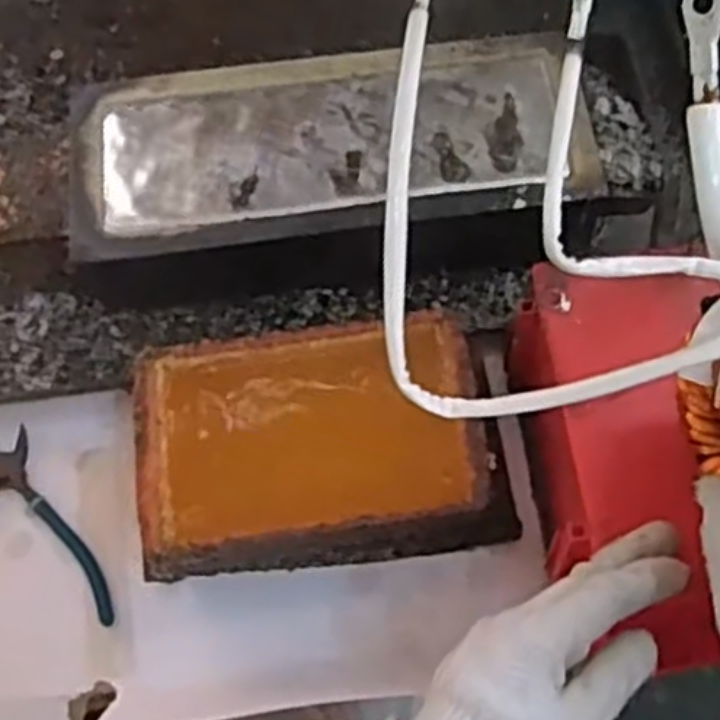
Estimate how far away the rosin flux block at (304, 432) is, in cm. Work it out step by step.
Edges: (135, 478), (496, 429)
Physical span ≈ 22.5 cm
Span in pixels = sqrt((496 - 135)^2 + (478 - 429)^2) = 364 px
Focal length ≈ 1020 px
Distance from the camera = focal length * physical span / span in pixels = 1020 * 22.5 / 364 = 63.0 cm
